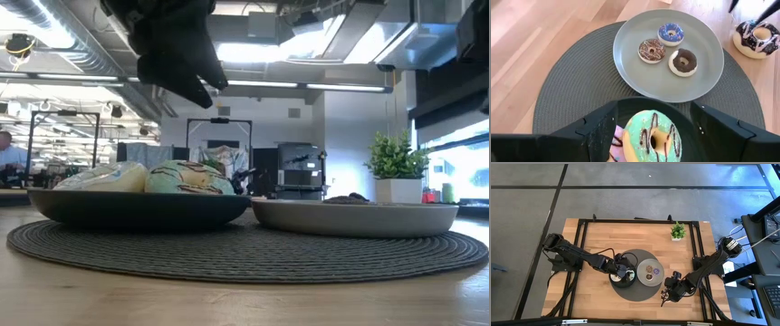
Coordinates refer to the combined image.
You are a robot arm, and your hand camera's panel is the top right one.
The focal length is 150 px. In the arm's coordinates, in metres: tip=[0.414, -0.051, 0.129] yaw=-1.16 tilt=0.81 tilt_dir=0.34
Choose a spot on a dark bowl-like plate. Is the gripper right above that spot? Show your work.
Dark bowl-like plate: at (640, 104)
Spot straight below the gripper: (640, 125)
Offset right in the image: about 0.004 m
Offset up in the image: about 0.039 m
Image right, in the arm's axes = (cos(yaw), sin(yaw)) = (cos(-1.16), sin(-1.16)) = (0.399, -0.917)
Image up, in the arm's axes = (-sin(yaw), cos(yaw)) = (0.917, 0.399)
Move = offset right * image right + offset up * image up = 0.004 * (0.399, -0.917) + 0.039 * (0.917, 0.399) = (0.037, 0.012) m
Target = tip + move = (0.414, -0.051) + (0.037, 0.012) = (0.451, -0.039) m
Length of the move = sqrt(0.037^2 + 0.012^2) = 0.039 m
Lined up (within 0.02 m)? 0.039 >= 0.02, so no
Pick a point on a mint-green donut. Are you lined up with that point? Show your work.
Mint-green donut: at (652, 136)
Spot straight below the gripper: (640, 125)
Offset right in the image: about 0.016 m
Offset up in the image: about -0.010 m
Image right, in the arm's axes = (cos(yaw), sin(yaw)) = (cos(-1.16), sin(-1.16)) = (0.399, -0.917)
Image up, in the arm's axes = (-sin(yaw), cos(yaw)) = (0.917, 0.399)
Move = offset right * image right + offset up * image up = 0.016 * (0.399, -0.917) + (-0.010) * (0.917, 0.399) = (-0.003, -0.019) m
Target = tip + move = (0.414, -0.051) + (-0.003, -0.019) = (0.411, -0.070) m
Length of the move = sqrt((-0.003)^2 + (-0.019)^2) = 0.019 m
Lined up (within 0.02 m)? 0.019 < 0.02, so yes
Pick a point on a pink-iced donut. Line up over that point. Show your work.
Pink-iced donut: at (617, 136)
Spot straight below the gripper: (640, 125)
Offset right in the image: about -0.028 m
Offset up in the image: about -0.011 m
Image right, in the arm's axes = (cos(yaw), sin(yaw)) = (cos(-1.16), sin(-1.16)) = (0.399, -0.917)
Image up, in the arm's axes = (-sin(yaw), cos(yaw)) = (0.917, 0.399)
Move = offset right * image right + offset up * image up = -0.028 * (0.399, -0.917) + (-0.011) * (0.917, 0.399) = (-0.021, 0.021) m
Target = tip + move = (0.414, -0.051) + (-0.021, 0.021) = (0.393, -0.030) m
Length of the move = sqrt((-0.021)^2 + 0.021^2) = 0.030 m
Already lined up (within 0.02 m)? 0.030 >= 0.02, so no
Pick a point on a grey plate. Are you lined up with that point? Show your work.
Grey plate: at (703, 76)
Spot straight below the gripper: (640, 125)
Offset right in the image: about 0.117 m
Offset up in the image: about 0.094 m
Image right, in the arm's axes = (cos(yaw), sin(yaw)) = (cos(-1.16), sin(-1.16)) = (0.399, -0.917)
Image up, in the arm's axes = (-sin(yaw), cos(yaw)) = (0.917, 0.399)
Move = offset right * image right + offset up * image up = 0.117 * (0.399, -0.917) + 0.094 * (0.917, 0.399) = (0.133, -0.070) m
Target = tip + move = (0.414, -0.051) + (0.133, -0.070) = (0.547, -0.121) m
Length of the move = sqrt(0.133^2 + (-0.070)^2) = 0.150 m
Lined up (within 0.02 m)? 0.150 >= 0.02, so no
